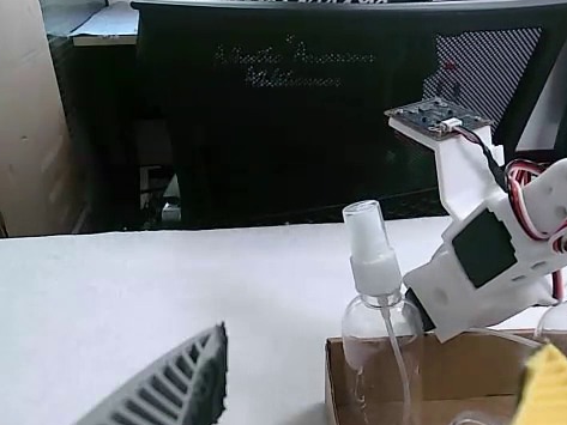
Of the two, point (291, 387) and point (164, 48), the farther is point (164, 48).
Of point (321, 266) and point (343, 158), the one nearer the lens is point (321, 266).
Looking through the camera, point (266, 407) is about 34.1 centimeters away.
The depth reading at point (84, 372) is 36.6 centimeters.
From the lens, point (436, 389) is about 34.4 centimeters away.
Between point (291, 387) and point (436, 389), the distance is 9.0 centimeters.
